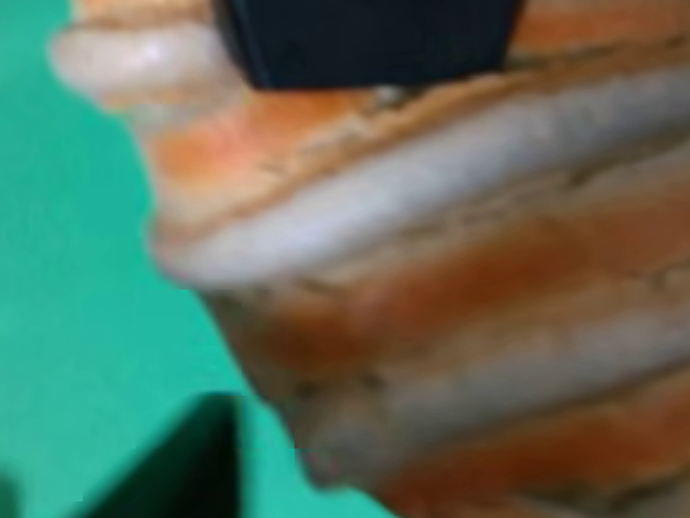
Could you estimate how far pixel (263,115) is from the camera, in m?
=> Pixel (263,115) sits about 0.08 m away.
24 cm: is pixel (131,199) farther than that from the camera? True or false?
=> True
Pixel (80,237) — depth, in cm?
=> Around 37 cm.
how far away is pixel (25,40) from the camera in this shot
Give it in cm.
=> The camera is 36 cm from pixel (25,40).
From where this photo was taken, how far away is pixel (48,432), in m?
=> It's about 0.38 m away.
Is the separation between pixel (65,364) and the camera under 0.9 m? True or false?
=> True
